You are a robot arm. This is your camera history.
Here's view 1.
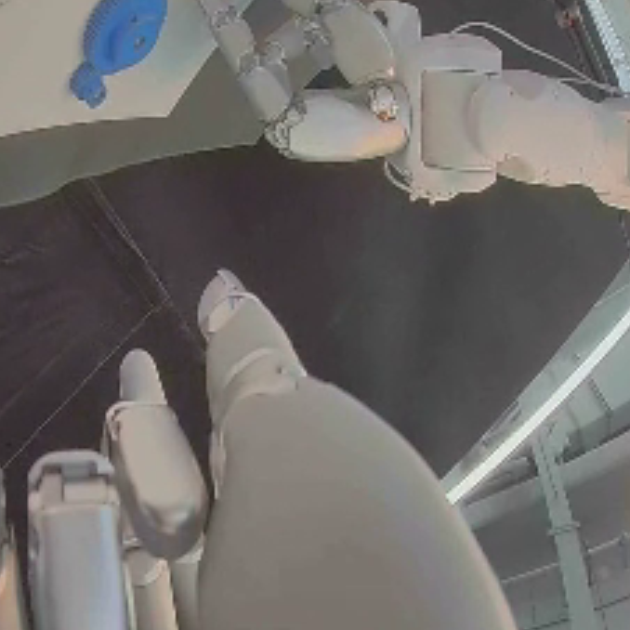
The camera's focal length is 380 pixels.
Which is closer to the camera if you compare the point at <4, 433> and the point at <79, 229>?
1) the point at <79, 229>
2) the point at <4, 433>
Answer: 2
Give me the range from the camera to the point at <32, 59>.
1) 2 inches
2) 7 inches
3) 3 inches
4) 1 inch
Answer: 2
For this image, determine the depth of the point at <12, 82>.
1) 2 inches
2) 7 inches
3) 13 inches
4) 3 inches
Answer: 2
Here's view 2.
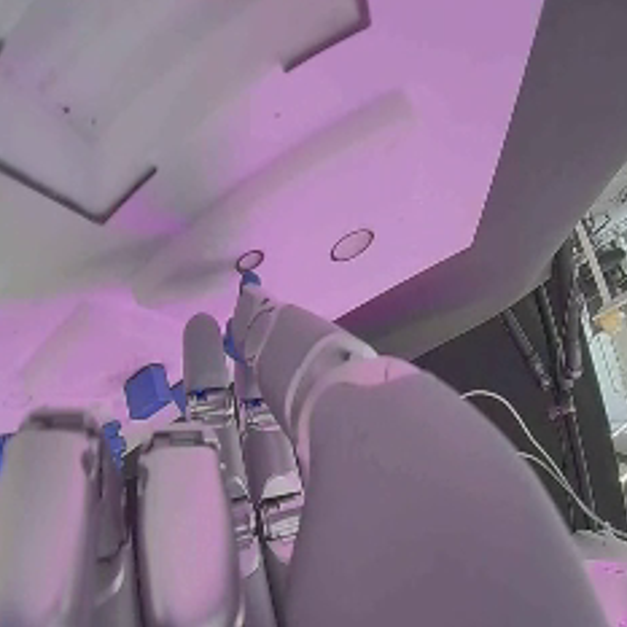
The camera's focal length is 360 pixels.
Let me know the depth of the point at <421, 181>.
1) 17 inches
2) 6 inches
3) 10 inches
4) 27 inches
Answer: 2
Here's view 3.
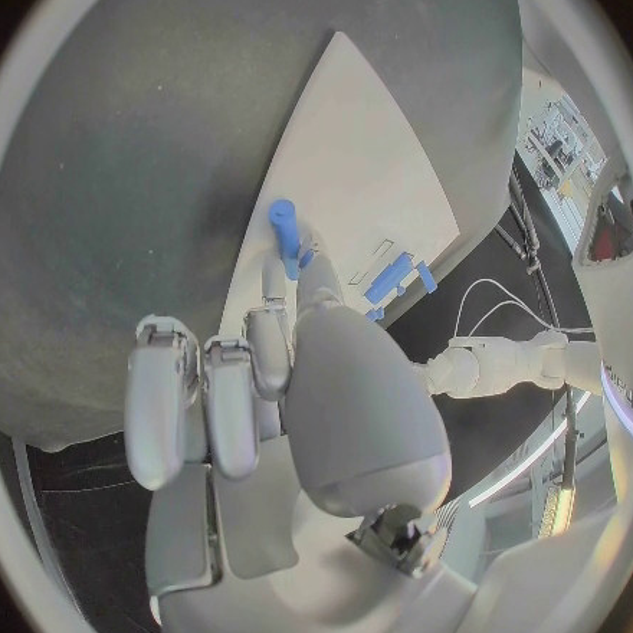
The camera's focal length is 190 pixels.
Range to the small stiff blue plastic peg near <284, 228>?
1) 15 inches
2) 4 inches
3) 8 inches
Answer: 2
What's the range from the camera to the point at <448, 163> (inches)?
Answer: 5 inches
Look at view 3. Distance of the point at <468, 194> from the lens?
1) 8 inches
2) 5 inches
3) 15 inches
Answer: 1
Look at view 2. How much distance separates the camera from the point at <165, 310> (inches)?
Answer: 6 inches
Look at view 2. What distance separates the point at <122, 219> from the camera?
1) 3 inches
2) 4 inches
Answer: 2
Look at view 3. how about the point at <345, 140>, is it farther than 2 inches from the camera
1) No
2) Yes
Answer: 2
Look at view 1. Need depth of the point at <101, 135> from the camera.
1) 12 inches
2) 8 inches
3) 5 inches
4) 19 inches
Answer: 1
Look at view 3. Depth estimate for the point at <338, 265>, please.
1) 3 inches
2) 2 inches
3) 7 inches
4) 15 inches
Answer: 3
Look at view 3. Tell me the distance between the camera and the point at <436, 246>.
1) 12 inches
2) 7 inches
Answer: 1
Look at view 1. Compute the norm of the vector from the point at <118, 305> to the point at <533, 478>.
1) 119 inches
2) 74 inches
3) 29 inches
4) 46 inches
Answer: 1
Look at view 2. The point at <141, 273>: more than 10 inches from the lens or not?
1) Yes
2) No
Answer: 2
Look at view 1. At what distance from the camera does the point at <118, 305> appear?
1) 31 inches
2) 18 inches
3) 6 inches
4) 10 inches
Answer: 1
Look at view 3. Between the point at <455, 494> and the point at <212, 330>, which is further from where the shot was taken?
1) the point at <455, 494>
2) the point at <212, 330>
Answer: 1
